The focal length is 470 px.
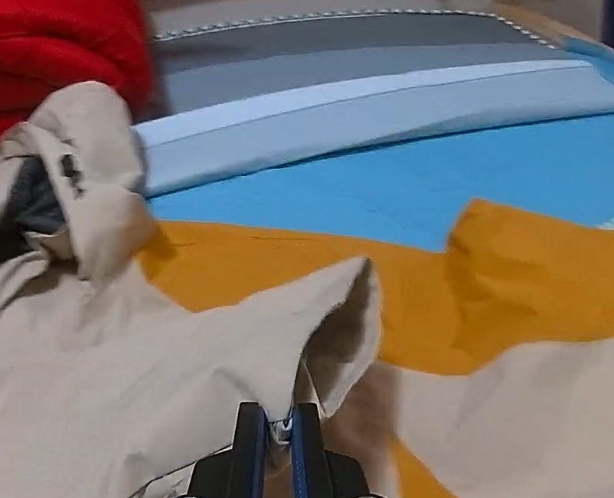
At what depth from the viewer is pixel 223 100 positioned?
61.8cm

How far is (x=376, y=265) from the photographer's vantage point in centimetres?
33.5

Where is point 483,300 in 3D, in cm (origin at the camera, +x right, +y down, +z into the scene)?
(10.8, 2.9, 27.3)

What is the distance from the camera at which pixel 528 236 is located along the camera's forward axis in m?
0.29

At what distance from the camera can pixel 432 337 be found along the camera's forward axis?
11.20 inches

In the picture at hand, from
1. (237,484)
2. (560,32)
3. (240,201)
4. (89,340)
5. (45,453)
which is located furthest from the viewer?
(560,32)

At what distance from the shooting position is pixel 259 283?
322 millimetres

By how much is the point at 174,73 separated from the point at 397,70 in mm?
363

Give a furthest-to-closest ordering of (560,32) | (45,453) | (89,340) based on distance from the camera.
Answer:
(560,32) > (89,340) > (45,453)

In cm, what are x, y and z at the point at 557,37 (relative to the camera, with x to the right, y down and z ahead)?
(51.8, -44.2, 80.5)

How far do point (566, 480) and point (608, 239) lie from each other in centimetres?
22.5

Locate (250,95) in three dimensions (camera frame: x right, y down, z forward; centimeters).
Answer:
(-7.5, -21.3, 62.6)

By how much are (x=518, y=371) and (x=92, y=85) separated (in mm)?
482

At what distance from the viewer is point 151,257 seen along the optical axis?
12.84 inches

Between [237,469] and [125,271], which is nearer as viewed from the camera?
[237,469]

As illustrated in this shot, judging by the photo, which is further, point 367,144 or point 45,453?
point 367,144

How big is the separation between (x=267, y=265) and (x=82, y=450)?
0.18 meters

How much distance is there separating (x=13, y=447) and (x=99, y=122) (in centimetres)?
31.8

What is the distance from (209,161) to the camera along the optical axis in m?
0.46

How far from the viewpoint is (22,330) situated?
289mm

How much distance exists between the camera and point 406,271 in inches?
13.04

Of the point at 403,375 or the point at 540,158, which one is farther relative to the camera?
the point at 540,158

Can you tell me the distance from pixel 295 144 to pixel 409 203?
0.448ft
